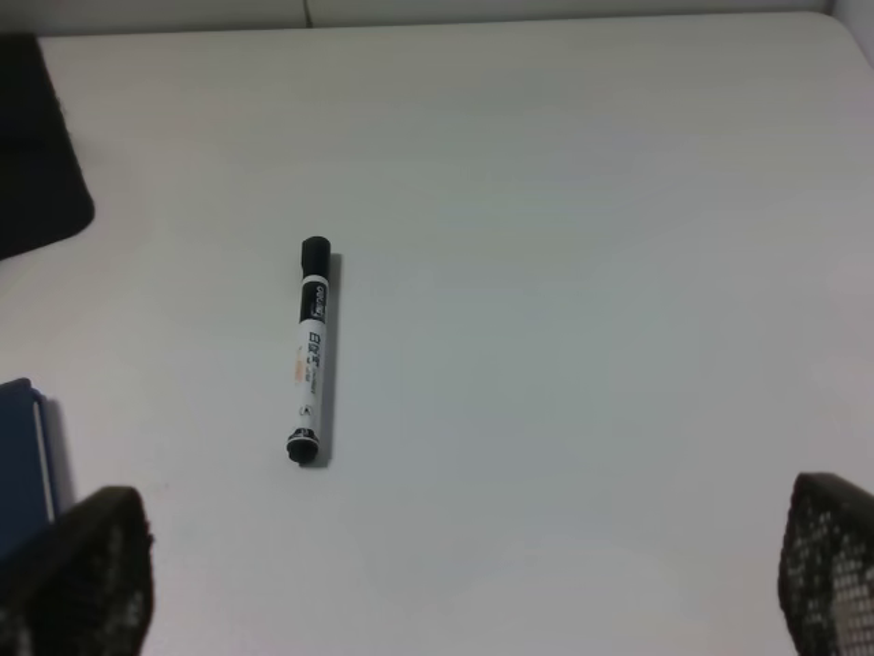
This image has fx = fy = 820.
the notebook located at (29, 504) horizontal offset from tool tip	left by 0.19 m
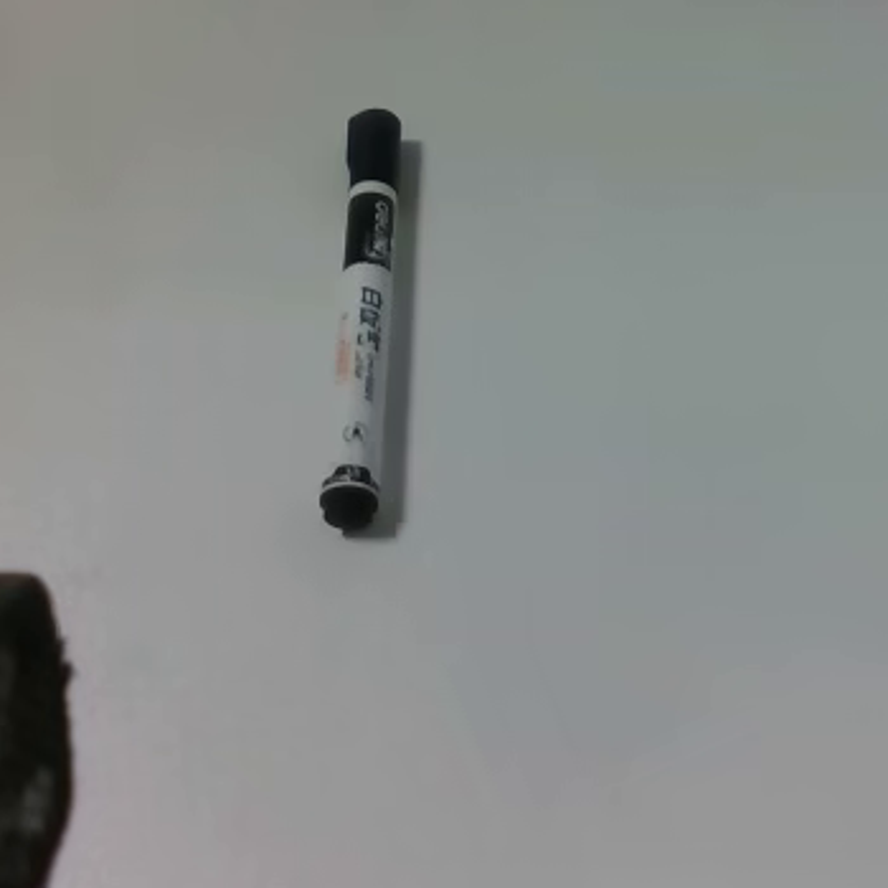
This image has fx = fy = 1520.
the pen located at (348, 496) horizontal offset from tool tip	left by 0.07 m
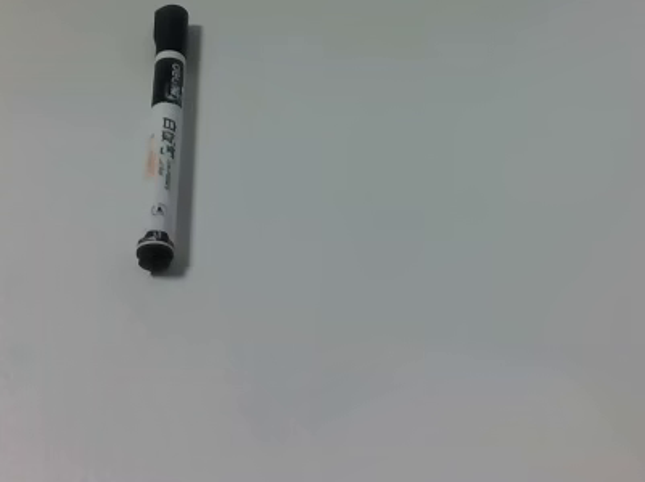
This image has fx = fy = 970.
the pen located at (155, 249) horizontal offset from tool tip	left by 0.07 m
